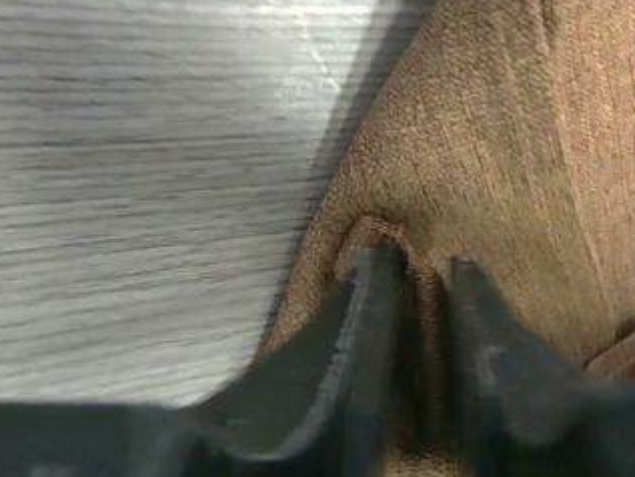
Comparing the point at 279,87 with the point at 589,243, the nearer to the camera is the point at 279,87.
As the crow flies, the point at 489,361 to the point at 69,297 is 7.8 cm.
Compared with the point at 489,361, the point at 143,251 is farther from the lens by 5.1 cm.
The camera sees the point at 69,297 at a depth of 14.0 cm.
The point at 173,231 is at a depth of 14.2 cm.
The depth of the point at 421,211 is 15.8 cm.
